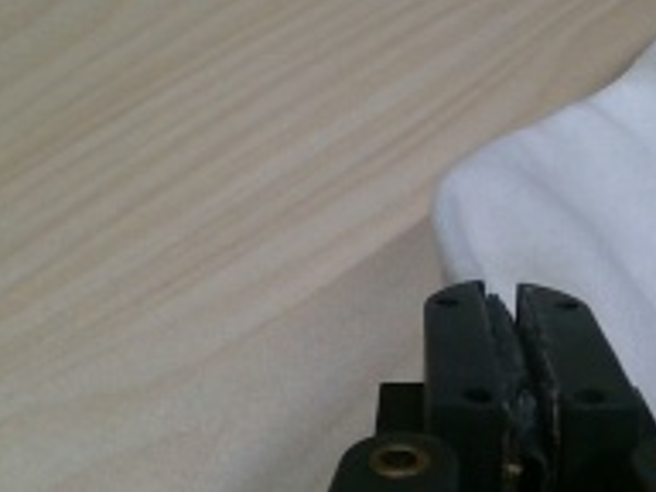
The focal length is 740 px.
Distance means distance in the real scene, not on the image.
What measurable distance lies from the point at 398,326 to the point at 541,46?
0.10 metres

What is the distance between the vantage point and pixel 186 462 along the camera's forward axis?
143 millimetres

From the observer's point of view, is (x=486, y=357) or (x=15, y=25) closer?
(x=486, y=357)

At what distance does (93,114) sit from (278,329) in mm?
78

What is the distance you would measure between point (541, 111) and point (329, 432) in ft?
0.34

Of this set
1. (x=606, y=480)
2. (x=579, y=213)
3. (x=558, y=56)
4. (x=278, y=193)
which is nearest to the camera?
(x=606, y=480)

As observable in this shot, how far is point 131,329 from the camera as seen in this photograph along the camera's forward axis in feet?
0.53

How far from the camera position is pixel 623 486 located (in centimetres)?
6.8

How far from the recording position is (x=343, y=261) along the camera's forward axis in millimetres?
168

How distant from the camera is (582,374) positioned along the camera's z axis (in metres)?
0.08

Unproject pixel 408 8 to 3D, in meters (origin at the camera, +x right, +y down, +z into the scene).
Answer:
(0.024, -0.067, 0.217)

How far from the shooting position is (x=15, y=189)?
183 millimetres

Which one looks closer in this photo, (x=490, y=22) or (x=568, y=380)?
(x=568, y=380)

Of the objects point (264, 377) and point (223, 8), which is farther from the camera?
point (223, 8)

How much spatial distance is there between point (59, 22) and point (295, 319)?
0.11m

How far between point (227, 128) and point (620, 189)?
3.80 inches

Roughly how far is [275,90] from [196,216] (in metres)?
0.04

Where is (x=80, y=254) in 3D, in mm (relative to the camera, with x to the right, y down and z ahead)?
(-53, 2, 172)

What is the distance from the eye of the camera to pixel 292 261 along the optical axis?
16.8cm

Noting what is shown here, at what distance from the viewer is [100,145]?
0.19m

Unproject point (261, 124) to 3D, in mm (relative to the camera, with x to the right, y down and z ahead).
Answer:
(-16, -30, 192)

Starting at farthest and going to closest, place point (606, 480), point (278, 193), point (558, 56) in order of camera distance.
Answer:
1. point (558, 56)
2. point (278, 193)
3. point (606, 480)

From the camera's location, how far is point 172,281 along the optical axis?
0.17 m
